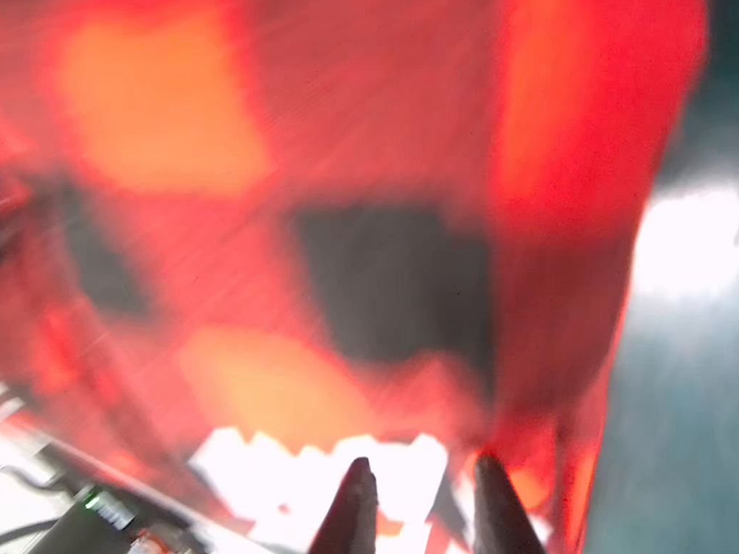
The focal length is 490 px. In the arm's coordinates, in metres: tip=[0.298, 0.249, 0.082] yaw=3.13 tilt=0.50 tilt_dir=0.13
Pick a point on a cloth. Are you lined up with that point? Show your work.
Cloth: at (268, 126)
Spot straight below the gripper: (499, 298)
Gap right in the picture ~ -0.045 m
Gap up in the picture ~ 0.052 m
Picture right, in the arm's axes = (cos(yaw), sin(yaw)) = (cos(3.13), sin(3.13)) = (-1.000, 0.012)
Picture up, in the arm's axes = (-sin(yaw), cos(yaw)) = (-0.012, -1.000)
Move = gap right * picture right + gap up * picture up = -0.045 * (-1.000, 0.012) + 0.052 * (-0.012, -1.000) = (0.044, -0.053) m
Goal = tip + move = (0.298, 0.249) + (0.044, -0.053) = (0.342, 0.196) m
Length of the move = sqrt(0.044**2 + (-0.053)**2) = 0.069 m
Lined up (within 0.02 m)? 0.069 >= 0.02, so no
